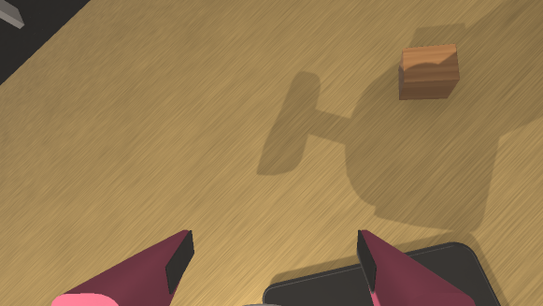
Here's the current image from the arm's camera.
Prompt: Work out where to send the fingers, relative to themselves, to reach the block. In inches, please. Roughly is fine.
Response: 4 to the right, then 4 up, then 2 forward

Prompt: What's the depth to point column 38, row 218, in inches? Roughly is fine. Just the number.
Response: 11

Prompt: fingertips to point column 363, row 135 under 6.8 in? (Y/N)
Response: Y

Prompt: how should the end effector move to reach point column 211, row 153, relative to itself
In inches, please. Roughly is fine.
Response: 3 to the left, then 1 up, then 4 forward

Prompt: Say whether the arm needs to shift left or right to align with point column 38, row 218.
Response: left

